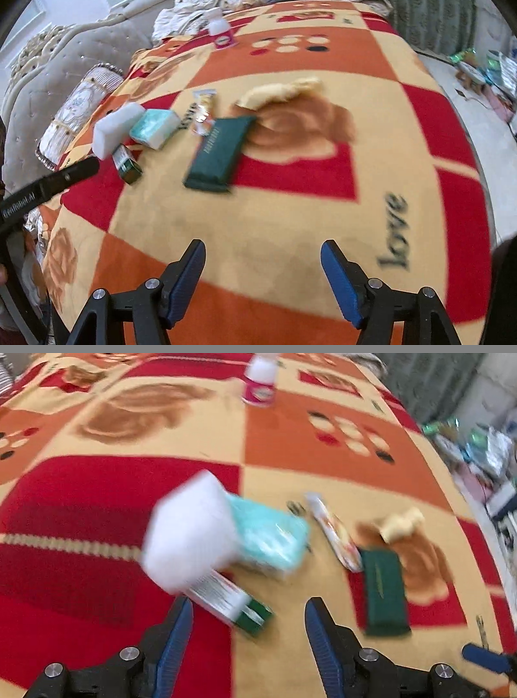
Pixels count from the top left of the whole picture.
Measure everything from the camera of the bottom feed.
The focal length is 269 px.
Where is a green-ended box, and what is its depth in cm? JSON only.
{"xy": [230, 599], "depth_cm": 17.6}
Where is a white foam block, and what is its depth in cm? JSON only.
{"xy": [187, 534], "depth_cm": 14.7}
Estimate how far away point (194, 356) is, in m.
0.51
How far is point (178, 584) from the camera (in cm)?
15.4
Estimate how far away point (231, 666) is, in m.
0.17
